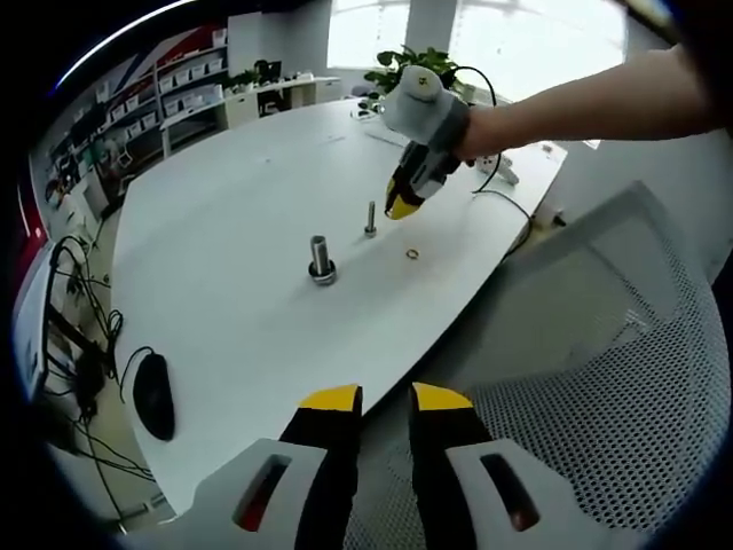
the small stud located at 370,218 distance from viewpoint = 35.4 centimetres
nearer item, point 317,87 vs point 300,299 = Point 300,299
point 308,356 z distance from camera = 25.0 centimetres
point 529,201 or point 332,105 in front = Point 529,201
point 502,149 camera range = 21.3 centimetres
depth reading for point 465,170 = 58.8 centimetres
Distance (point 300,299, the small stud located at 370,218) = 15.6 centimetres
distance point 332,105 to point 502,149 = 116.9 centimetres
